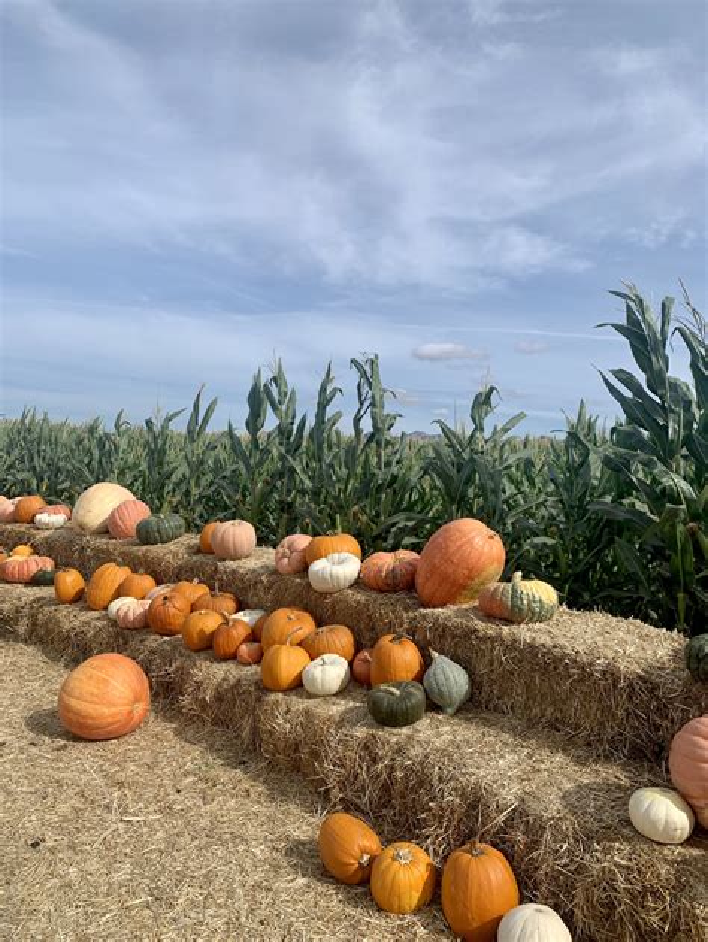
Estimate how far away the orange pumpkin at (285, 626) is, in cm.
485.2
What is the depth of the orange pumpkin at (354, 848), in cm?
318.2
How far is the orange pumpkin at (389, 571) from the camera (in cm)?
484.4
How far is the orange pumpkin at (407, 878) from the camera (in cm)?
302.1
